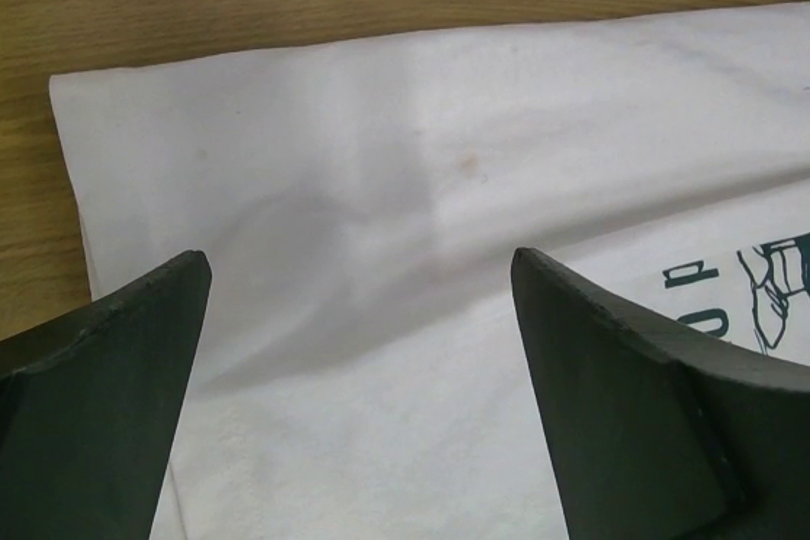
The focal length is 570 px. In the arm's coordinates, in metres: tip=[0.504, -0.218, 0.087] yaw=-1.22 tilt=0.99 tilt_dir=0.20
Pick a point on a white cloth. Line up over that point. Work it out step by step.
White cloth: at (357, 185)
Going straight down, the gripper lands at: (317, 259)
Gap right in the image ≈ 0.016 m
Gap up in the image ≈ 0.029 m
Image right, in the arm's axes = (cos(yaw), sin(yaw)) = (cos(-1.22), sin(-1.22)) = (0.344, -0.939)
Image up, in the arm's axes = (-sin(yaw), cos(yaw)) = (0.939, 0.344)
Move = gap right × image right + gap up × image up = 0.016 × (0.344, -0.939) + 0.029 × (0.939, 0.344) = (0.033, -0.005) m
New position = tip + move = (0.504, -0.218) + (0.033, -0.005) = (0.537, -0.223) m
Length of the move = √(0.033² + (-0.005)²) = 0.033 m
Lined up to begin with (within 0.02 m)? 0.033 ≥ 0.02, so no
